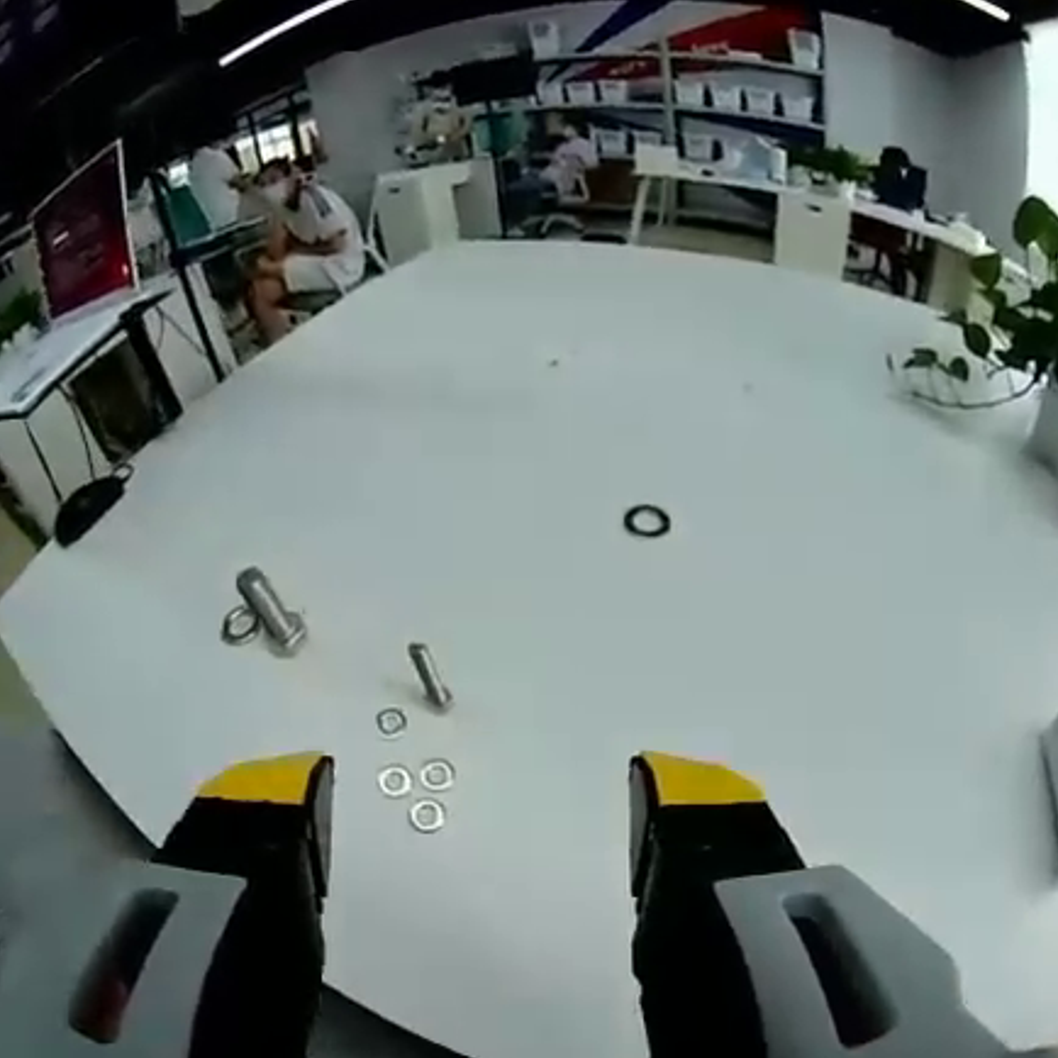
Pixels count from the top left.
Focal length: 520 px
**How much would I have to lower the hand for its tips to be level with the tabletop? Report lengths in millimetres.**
To bring its tips level with the tabletop, the hand must descend 149 mm.

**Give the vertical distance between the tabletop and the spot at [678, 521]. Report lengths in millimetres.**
Measured up from the tabletop, the spot at [678, 521] is at 0 mm.

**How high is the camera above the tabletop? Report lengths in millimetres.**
The camera is 278 mm above the tabletop.

